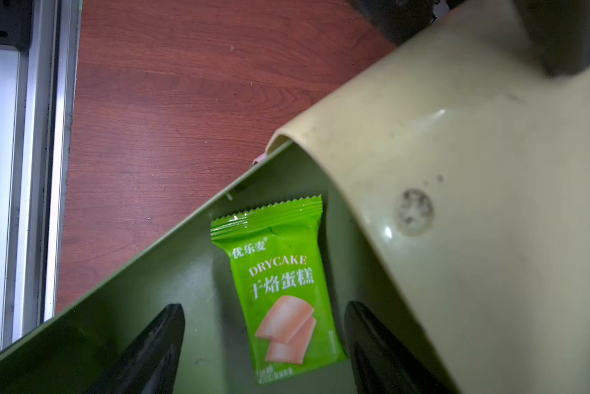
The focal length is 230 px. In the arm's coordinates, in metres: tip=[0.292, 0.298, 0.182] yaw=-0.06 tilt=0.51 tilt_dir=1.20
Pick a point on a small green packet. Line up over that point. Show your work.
Small green packet: at (266, 237)
Spot straight below the gripper: (263, 303)
Offset right in the picture: about 0.001 m
Offset up in the picture: about 0.029 m
Picture right, in the arm's axes = (cos(yaw), sin(yaw)) = (cos(-0.06), sin(-0.06)) = (0.998, -0.060)
Picture up, in the arm's axes = (-sin(yaw), cos(yaw)) = (0.060, 0.998)
Move = offset right * picture right + offset up * picture up = 0.001 * (0.998, -0.060) + 0.029 * (0.060, 0.998) = (0.003, 0.029) m
Target = tip + move = (0.292, 0.298) + (0.003, 0.029) = (0.295, 0.327) m
Distance to move = sqrt(0.003^2 + 0.029^2) = 0.029 m
Lined up before the move (within 0.02 m)? 0.029 >= 0.02, so no
